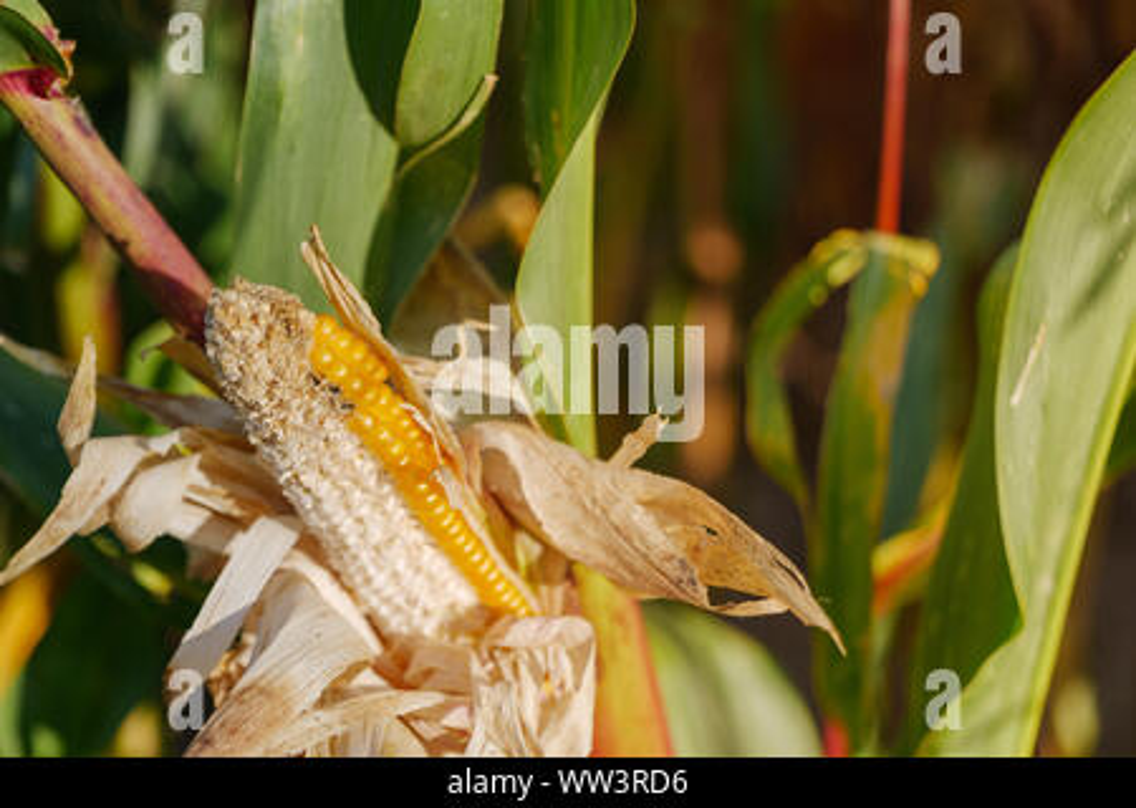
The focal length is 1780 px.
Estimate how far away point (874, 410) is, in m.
0.79
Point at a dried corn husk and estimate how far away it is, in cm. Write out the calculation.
Pixel: (639, 523)
Opposite edges: (468, 443), (836, 635)
Size in pixels = sqrt((836 - 468)^2 + (635 - 443)^2) = 415 px
True size ≈ 14.4 cm
Distance = focal length * true size / size in pixels = 1780 * 14.4 / 415 = 61.8 cm
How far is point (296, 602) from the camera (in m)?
0.63
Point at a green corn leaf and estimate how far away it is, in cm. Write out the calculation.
Pixel: (859, 470)
Opposite edges: (854, 748), (889, 238)
Size in pixels = sqrt((889 - 854)^2 + (748 - 238)^2) = 511 px
True size ≈ 22.8 cm
Distance = focal length * true size / size in pixels = 1780 * 22.8 / 511 = 79.4 cm
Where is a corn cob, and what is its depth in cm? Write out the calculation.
Pixel: (354, 465)
Opposite edges: (230, 291), (473, 629)
Size in pixels = sqrt((473 - 230)^2 + (629 - 291)^2) = 416 px
True size ≈ 14.2 cm
Distance = focal length * true size / size in pixels = 1780 * 14.2 / 416 = 60.8 cm
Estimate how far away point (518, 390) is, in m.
0.64
